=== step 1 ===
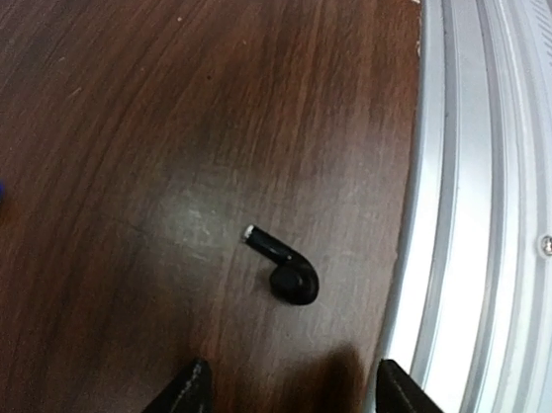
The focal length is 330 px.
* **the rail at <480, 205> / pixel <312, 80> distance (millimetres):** 91
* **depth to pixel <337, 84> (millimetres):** 136
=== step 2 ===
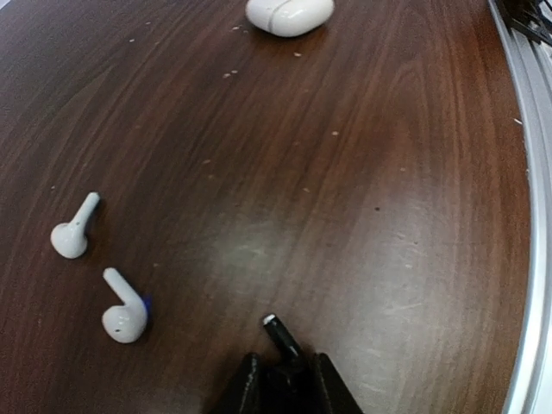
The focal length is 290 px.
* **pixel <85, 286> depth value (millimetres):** 104
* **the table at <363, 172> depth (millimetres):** 125
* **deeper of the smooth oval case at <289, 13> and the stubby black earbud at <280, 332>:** smooth oval case
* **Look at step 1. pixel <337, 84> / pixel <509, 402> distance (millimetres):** 159
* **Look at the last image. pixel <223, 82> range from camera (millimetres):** 144
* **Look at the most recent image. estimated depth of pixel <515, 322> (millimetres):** 101
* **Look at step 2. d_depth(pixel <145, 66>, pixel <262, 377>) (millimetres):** 56
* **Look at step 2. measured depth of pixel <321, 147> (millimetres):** 129
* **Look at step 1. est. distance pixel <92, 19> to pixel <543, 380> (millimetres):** 281
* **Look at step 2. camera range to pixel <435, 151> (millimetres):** 131
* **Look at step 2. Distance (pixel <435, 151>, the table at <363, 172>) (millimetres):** 45
